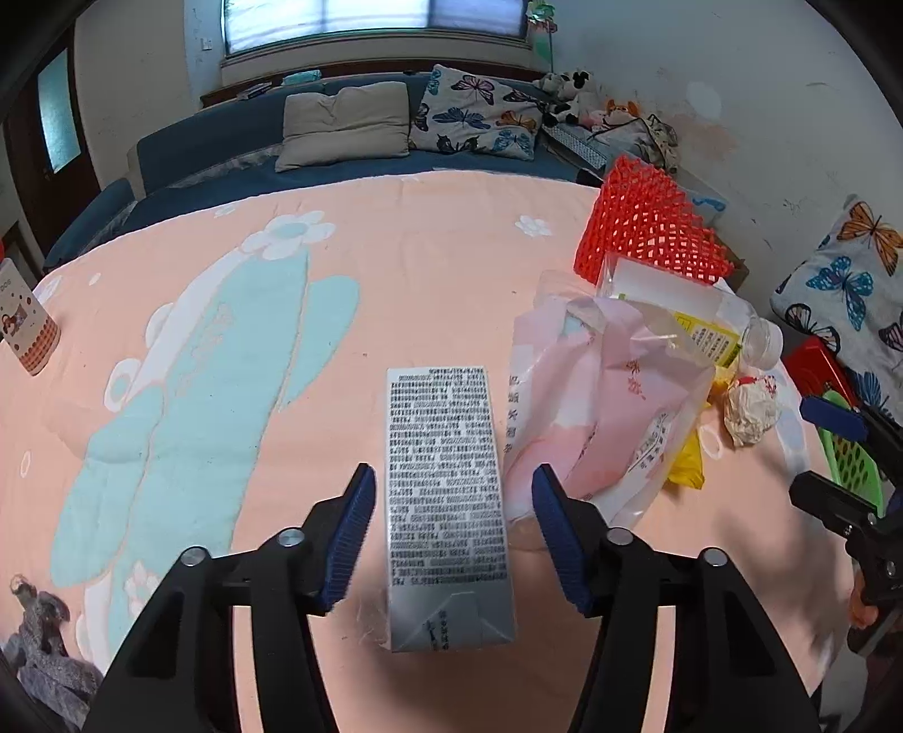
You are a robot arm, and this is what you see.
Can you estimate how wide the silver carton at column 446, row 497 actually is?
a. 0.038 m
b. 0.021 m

a

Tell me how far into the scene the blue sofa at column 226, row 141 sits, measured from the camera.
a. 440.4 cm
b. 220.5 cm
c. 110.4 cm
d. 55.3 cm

c

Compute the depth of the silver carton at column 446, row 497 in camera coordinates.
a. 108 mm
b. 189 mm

a

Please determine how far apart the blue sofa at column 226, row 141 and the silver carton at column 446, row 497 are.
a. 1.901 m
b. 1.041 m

a

